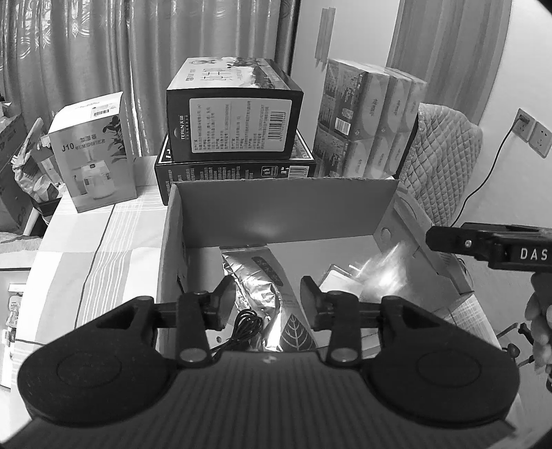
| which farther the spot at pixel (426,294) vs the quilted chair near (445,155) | quilted chair near (445,155) |
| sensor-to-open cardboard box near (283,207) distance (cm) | 35.6 |
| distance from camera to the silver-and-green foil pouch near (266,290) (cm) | 30.5 |
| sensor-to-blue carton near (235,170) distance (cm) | 41.9 |
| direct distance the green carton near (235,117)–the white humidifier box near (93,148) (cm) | 24.1 |
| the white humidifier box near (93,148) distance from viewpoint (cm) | 34.0 |
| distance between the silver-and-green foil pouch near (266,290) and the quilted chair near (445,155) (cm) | 73.1 |
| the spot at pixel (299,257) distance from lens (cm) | 39.7 |
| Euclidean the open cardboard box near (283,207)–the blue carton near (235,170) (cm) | 11.9 |
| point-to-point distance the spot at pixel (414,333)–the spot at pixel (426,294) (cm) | 30.5 |
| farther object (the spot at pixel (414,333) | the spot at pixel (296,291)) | spot at pixel (296,291) |
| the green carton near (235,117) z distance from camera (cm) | 35.7 |
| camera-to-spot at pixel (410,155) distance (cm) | 62.7 |
